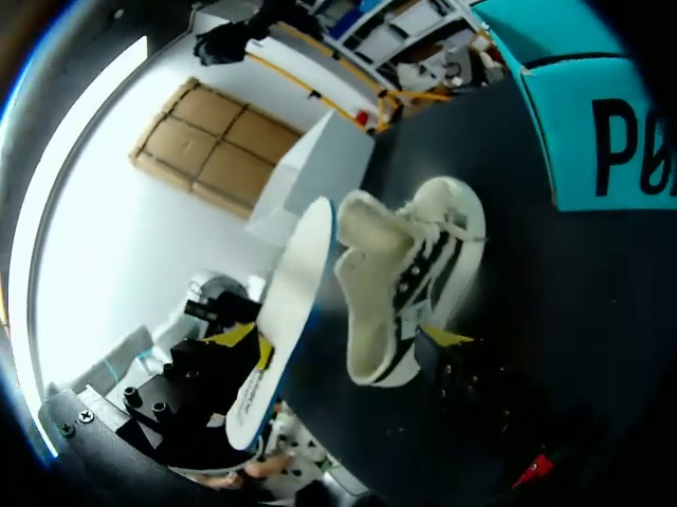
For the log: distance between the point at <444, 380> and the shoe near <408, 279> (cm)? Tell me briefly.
Looks like 11.6 centimeters.
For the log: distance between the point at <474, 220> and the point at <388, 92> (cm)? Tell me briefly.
Looks like 208.2 centimeters.
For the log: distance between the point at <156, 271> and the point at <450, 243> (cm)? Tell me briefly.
Looks like 163.8 centimeters.
